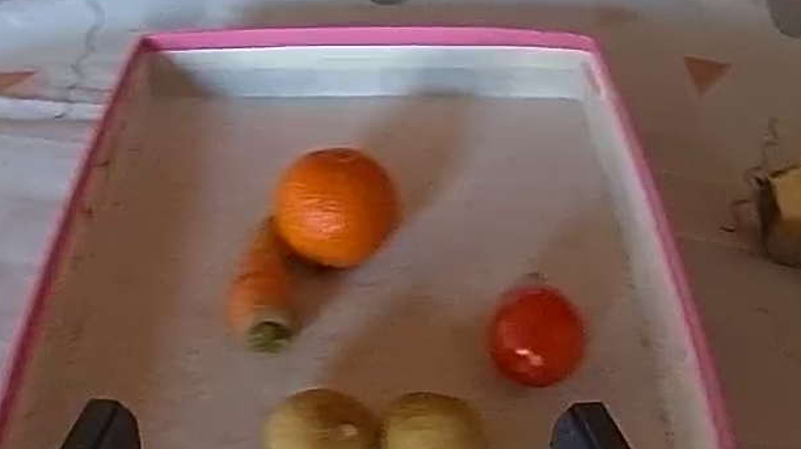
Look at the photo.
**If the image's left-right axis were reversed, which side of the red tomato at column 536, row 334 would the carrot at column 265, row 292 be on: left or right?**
right

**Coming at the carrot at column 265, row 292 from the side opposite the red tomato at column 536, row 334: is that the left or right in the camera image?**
left

